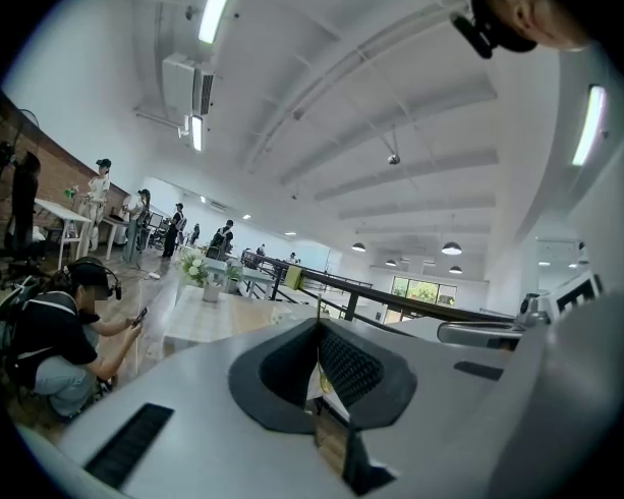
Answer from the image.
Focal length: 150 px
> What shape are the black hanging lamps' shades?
Dome-shaped
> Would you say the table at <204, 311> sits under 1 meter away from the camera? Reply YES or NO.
YES
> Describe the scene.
A wide fisheye view shows a bright indoor space with a high white ceiling and hanging lamps. Several people in caps stand near tables on the left, and one person crouches in the foreground holding a phone. Flowers sit on a table near a dark railing, and part of a grey device fills the bottom of the view.
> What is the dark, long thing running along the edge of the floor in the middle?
A railing
